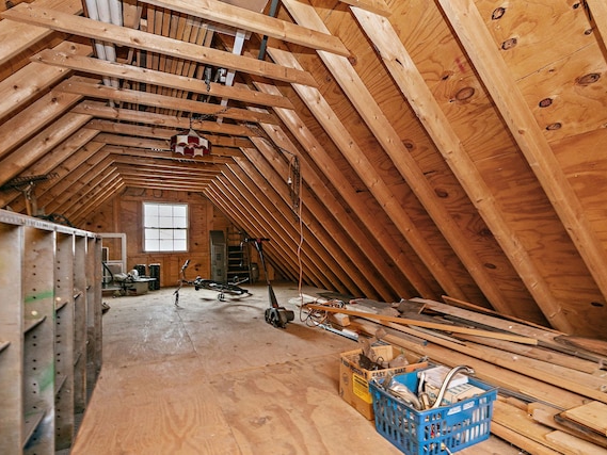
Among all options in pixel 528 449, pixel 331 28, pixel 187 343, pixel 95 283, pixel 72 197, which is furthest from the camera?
pixel 72 197

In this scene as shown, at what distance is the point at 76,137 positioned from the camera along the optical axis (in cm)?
351

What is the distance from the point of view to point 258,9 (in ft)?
6.40

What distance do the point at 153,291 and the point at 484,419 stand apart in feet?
22.3

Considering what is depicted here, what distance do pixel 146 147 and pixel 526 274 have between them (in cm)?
443

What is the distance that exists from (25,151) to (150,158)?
230cm

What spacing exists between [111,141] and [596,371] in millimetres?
5133

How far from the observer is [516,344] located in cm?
266

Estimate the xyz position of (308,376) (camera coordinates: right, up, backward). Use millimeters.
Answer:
(40, -1205, -2612)

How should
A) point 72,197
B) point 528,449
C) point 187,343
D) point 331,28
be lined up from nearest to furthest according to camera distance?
point 528,449, point 331,28, point 187,343, point 72,197

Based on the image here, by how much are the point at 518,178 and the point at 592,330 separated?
163 cm

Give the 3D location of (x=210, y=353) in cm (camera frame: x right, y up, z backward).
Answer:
(-91, -123, -313)

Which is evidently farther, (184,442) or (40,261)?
(184,442)

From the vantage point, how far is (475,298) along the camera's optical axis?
11.7 feet

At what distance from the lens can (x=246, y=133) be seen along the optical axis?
3.81 metres

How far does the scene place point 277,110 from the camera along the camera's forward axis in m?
3.17

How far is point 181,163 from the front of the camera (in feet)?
18.3

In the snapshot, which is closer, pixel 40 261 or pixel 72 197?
pixel 40 261

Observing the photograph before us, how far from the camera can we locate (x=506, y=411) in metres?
1.95

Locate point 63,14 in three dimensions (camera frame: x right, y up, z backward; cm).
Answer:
(-134, 119, -175)

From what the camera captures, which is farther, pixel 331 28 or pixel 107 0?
pixel 331 28

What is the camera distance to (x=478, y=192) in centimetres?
224

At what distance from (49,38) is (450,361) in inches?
150
